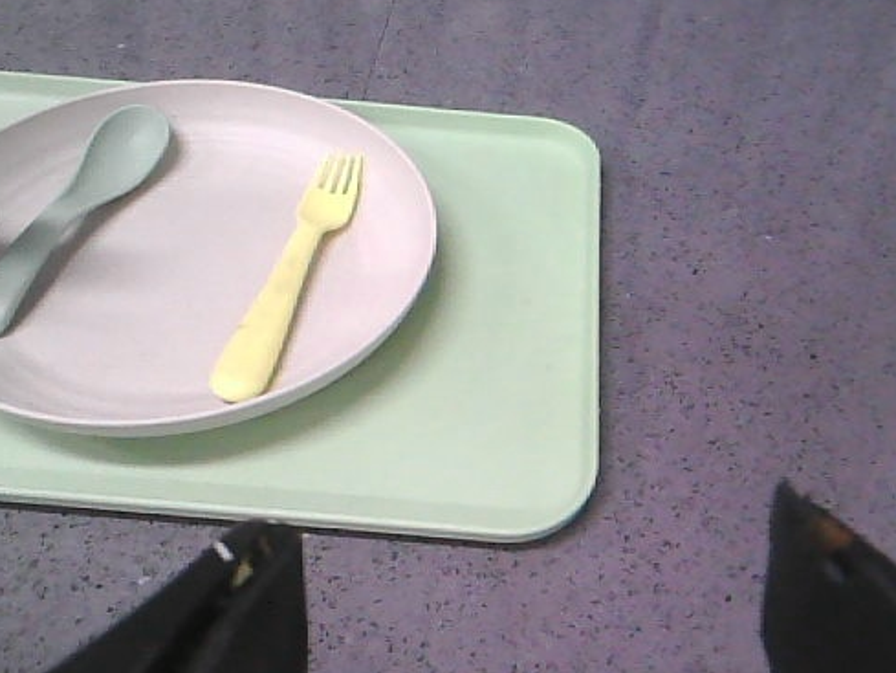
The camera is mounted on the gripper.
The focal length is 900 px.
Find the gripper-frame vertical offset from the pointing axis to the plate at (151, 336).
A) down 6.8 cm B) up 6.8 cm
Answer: A
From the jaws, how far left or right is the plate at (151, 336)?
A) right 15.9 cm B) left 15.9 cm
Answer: B
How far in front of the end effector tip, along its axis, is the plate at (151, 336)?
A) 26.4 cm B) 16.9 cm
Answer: A
